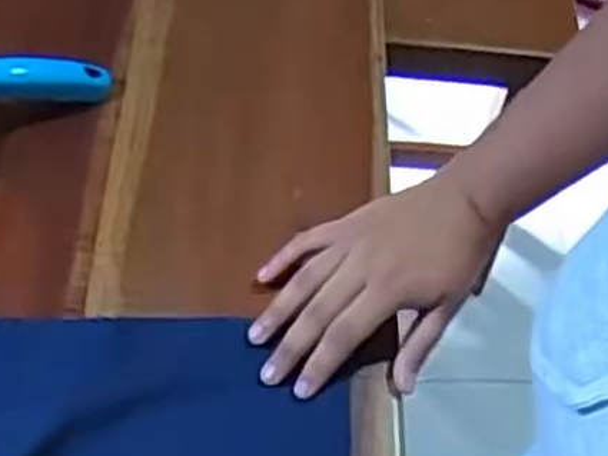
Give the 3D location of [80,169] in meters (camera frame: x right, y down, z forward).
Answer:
(-0.154, -0.040, 0.674)

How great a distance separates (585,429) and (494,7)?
45.70 inches

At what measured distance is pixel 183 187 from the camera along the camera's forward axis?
62.9cm

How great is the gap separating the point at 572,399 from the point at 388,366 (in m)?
0.36

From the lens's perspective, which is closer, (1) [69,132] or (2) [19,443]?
(2) [19,443]

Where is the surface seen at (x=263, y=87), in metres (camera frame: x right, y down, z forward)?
(-0.033, -0.116, 0.807)

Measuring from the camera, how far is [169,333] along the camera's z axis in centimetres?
58.6

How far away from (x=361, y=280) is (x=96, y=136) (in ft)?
0.77

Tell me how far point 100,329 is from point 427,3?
0.82 meters

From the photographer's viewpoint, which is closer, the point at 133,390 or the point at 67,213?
the point at 133,390

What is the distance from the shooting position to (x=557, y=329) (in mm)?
247

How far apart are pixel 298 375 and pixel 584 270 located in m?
0.33

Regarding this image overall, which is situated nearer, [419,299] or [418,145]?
[419,299]

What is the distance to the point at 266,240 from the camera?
2.096 ft

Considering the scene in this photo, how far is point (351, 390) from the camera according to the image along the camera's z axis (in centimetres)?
57.1

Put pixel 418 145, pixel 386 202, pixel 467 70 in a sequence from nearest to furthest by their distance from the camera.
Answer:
1. pixel 386 202
2. pixel 467 70
3. pixel 418 145

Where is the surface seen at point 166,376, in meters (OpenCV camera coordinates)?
(-0.078, 0.085, 0.565)

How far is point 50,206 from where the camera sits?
0.66m

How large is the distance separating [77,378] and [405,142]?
3.705 ft

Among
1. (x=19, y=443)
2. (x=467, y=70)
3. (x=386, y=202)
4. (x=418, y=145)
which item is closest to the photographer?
(x=19, y=443)

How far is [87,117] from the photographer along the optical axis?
69.5cm

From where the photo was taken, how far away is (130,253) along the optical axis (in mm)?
616

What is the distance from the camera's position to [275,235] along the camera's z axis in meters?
0.64
